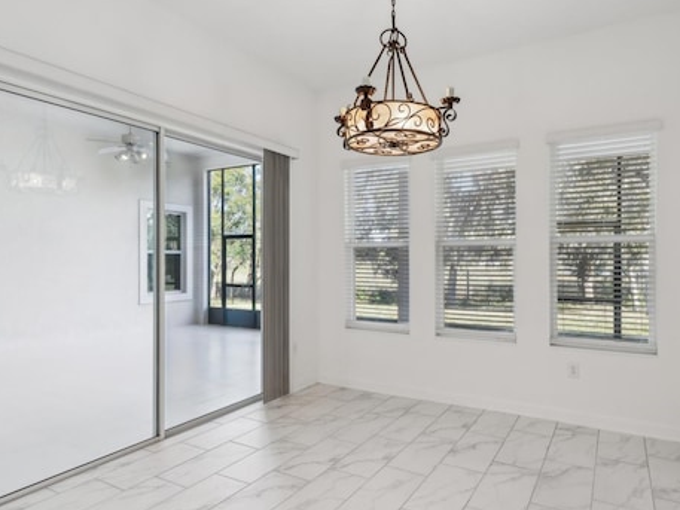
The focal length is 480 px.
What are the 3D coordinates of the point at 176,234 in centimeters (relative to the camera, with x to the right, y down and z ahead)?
(-121, -15, 367)

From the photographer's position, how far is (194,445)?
3.40m

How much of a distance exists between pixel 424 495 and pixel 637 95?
10.4 feet

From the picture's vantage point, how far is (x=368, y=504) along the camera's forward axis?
253 cm

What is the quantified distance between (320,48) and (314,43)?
0.09 meters

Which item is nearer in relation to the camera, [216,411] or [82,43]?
[82,43]

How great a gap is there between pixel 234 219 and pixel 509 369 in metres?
2.66

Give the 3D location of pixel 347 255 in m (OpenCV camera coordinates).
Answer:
(0.09, 0.00, 4.84)

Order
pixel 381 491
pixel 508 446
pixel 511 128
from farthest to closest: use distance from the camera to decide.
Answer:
1. pixel 511 128
2. pixel 508 446
3. pixel 381 491

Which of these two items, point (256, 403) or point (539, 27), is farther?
point (256, 403)

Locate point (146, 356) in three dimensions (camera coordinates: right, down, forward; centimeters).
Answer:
(-135, 71, 346)

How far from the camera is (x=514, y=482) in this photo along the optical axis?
8.86ft

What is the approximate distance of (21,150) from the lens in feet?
9.11

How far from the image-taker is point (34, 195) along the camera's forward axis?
111 inches

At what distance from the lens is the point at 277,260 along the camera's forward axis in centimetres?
447

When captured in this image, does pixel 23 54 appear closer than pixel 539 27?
Yes

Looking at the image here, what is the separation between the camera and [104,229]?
10.5 ft

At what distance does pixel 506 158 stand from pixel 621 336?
1.69 metres

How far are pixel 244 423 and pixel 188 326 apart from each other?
887 millimetres

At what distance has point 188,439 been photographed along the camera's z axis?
11.5 ft

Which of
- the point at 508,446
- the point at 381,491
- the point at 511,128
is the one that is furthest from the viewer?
the point at 511,128

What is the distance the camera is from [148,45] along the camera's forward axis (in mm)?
3333

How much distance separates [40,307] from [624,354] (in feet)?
12.8
